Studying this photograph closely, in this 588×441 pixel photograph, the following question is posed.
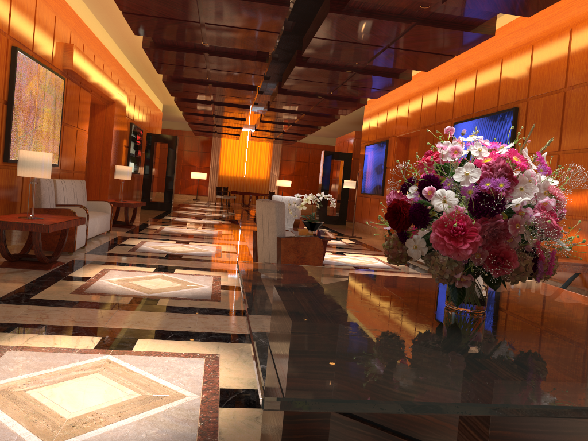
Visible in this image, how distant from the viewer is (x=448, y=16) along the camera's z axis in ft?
20.4

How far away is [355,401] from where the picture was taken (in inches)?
36.7

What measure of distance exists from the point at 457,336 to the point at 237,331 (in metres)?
2.65

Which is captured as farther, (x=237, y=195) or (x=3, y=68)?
(x=237, y=195)

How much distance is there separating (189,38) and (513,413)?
25.4ft

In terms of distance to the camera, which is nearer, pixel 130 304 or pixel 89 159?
pixel 130 304

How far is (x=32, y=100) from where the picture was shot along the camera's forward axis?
702cm

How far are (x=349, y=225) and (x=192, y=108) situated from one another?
6664mm

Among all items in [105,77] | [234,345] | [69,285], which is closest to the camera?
[234,345]

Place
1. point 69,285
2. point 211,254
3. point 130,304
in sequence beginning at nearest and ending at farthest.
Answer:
point 130,304
point 69,285
point 211,254

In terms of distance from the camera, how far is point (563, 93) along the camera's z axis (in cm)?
645

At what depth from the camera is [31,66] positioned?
22.6 ft

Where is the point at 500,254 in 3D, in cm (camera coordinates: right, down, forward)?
(65, 17, 160)

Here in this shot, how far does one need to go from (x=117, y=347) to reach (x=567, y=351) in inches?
107

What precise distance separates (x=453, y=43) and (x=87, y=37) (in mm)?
6747

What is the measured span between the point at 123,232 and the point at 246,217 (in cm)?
778

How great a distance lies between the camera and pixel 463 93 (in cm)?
923

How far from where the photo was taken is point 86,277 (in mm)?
5321

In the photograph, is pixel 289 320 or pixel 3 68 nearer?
pixel 289 320

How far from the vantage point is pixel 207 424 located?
2349mm

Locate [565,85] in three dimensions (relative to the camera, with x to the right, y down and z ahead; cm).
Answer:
(344, -145, 644)

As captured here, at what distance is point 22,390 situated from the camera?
2.54 m

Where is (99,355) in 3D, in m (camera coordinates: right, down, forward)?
(-1.19, 0.95, 3.11)
